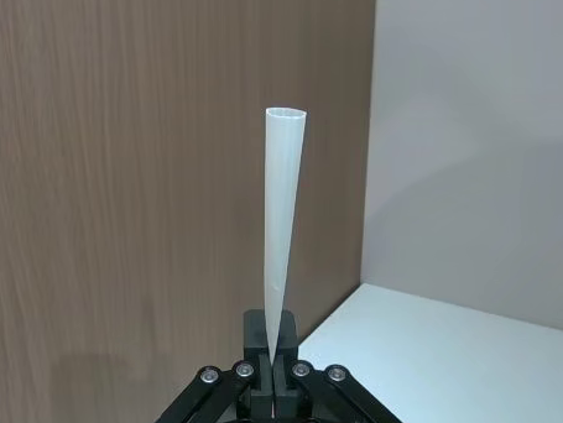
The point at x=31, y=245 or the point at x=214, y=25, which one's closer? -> The point at x=31, y=245.
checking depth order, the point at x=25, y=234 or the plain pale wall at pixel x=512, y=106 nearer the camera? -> The point at x=25, y=234.
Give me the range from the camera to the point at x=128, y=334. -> 359mm.
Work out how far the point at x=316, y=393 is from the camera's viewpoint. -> 150mm.
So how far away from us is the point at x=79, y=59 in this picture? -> 287mm.
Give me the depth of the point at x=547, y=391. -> 558mm.
